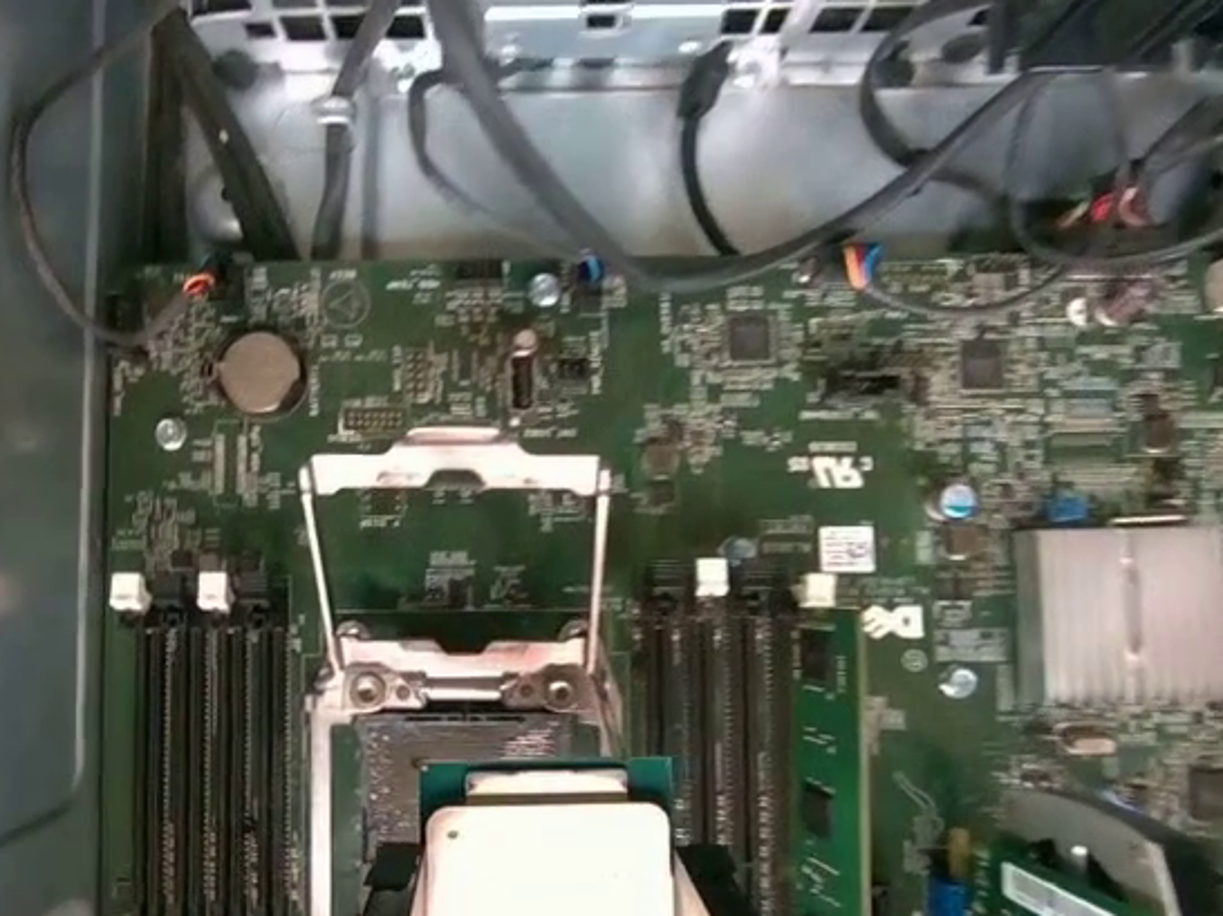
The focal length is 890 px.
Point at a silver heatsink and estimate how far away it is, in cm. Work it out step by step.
Pixel: (1121, 630)
Opposite edges: (1118, 529), (1118, 704)
Span in the image = 704 − 529 = 175 px
Actual span ≈ 4.1 cm
Distance = focal length × actual span / span in the image = 890 × 4.1 / 175 = 20.9 cm
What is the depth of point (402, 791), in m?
0.212
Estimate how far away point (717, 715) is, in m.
0.214
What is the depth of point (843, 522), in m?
0.219
